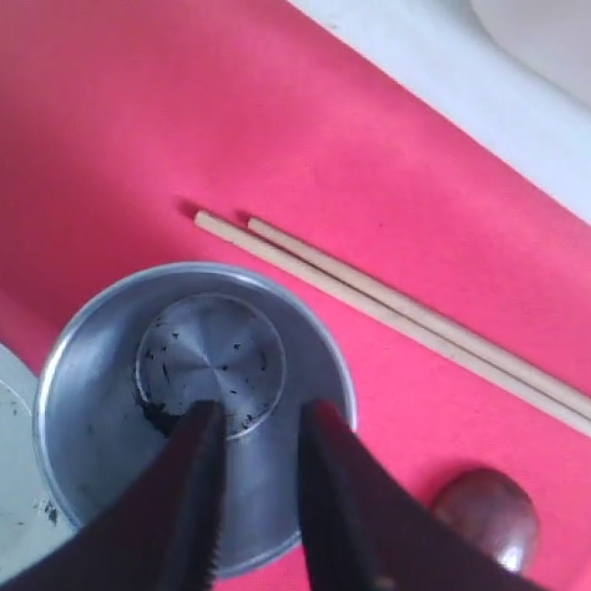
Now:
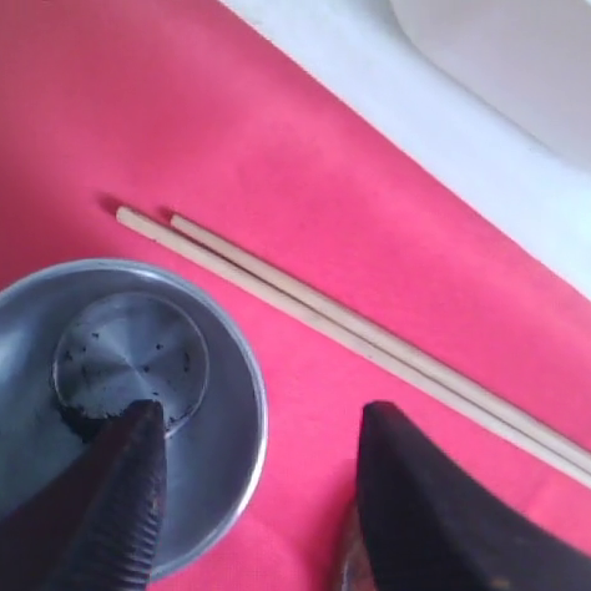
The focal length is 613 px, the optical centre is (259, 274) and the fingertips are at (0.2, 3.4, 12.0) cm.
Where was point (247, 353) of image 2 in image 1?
[334, 351]
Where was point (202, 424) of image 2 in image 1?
[280, 422]
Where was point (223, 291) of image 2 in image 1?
[300, 291]
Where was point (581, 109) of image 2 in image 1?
out of view
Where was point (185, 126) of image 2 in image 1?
[261, 130]
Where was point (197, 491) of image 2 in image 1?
[279, 488]
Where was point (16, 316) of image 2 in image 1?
[105, 318]
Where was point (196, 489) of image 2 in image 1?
[278, 486]
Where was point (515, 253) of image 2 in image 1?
out of view
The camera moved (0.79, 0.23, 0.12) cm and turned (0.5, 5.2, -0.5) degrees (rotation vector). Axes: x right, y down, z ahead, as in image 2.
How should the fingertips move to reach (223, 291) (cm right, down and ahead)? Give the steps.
Match in image 1: (300, 291)
Lens distortion: small
Without the rotation = (300, 291) rotated by (-0.5, -5.2, 0.5) degrees = (244, 296)
Disparity in x = 244 - 223 = 21 px
Pixels from centre = 244 - 259 = -15 px
Depth = (focal length × move right - pixels from centre × move ahead) / disparity = (613 × 0.79 - (-15) × 0.12) / 21 = (484.27 - (-1.8)) / 21 = 486.07 / 21 = 23.1 cm
Right of the camera = (x - centre x) × depth / focal length = (223 - 259) × 23.1 / 613 = -1.4 cm
Down from the camera = (y - centre y) × depth / focal length = (291 - 274) × 23.1 / 613 = 0.6 cm
Offset = (right, down, depth) - fingertips = (-1.4, 0.6, 23.1) - (0.2, 3.4, 12.0) = (-1.6, -2.8, 11.1) cm
Between the fingers? no
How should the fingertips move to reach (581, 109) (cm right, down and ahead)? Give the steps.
Match in image 1: out of view, so can't triangulate
Depth ≈ 18.9 cm
Right of the camera = (x - centre x) × depth / focal length = (581 - 259) × 18.9 / 613 = 9.9 cm
Down from the camera = (y - centre y) × depth / focal length = (109 - 274) × 18.9 / 613 = -5.1 cm
Offset = (right, down, depth) - fingertips = (9.9, -5.1, 18.9) - (0.2, 3.4, 12.0) = (9.7, -8.5, 6.9) cm
Between the fingers? no
